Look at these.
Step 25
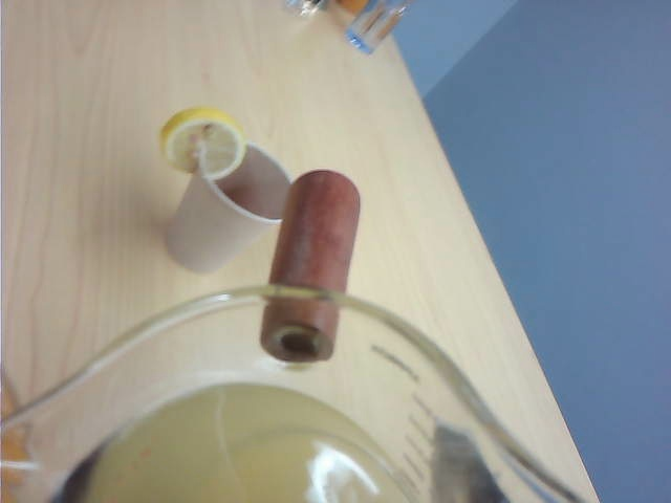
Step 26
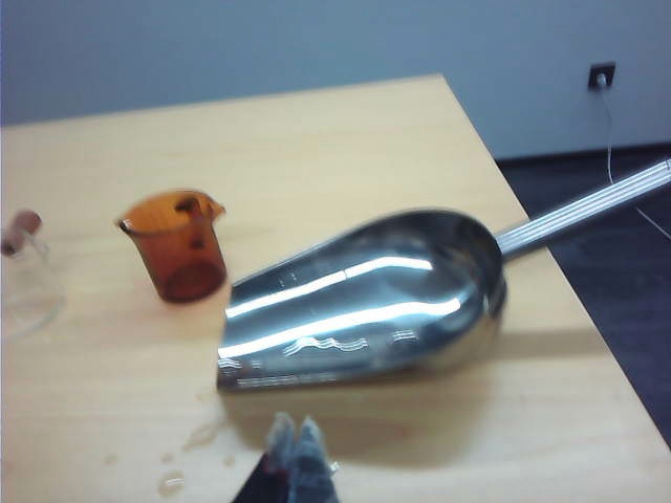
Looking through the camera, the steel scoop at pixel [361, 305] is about 11.1 inches away.
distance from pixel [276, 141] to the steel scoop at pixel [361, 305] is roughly 13.0 inches
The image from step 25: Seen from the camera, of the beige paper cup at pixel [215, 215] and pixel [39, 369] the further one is the beige paper cup at pixel [215, 215].
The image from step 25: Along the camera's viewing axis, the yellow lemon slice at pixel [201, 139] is 12.6 inches out.
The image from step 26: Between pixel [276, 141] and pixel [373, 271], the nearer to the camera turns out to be pixel [373, 271].
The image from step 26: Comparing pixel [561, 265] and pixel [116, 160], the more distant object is pixel [561, 265].
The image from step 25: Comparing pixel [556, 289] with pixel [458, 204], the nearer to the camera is pixel [458, 204].
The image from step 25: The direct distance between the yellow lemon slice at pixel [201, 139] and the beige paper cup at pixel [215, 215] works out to 2.0 inches.
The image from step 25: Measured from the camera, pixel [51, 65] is 16.0 inches away.
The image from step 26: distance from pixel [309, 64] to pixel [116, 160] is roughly 51.8 inches
